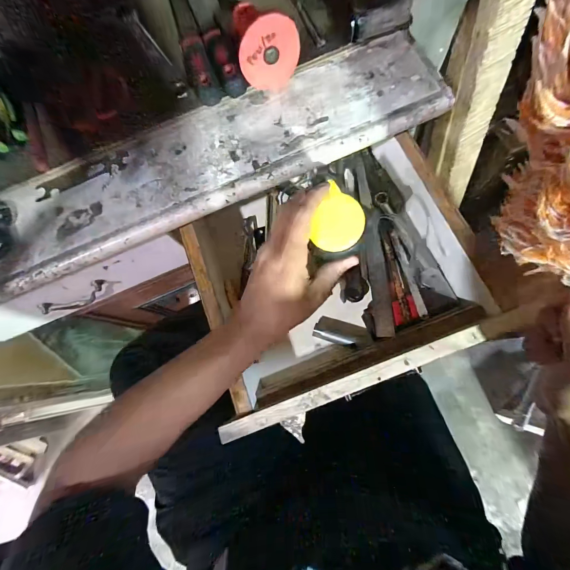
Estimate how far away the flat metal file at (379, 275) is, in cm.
42.0
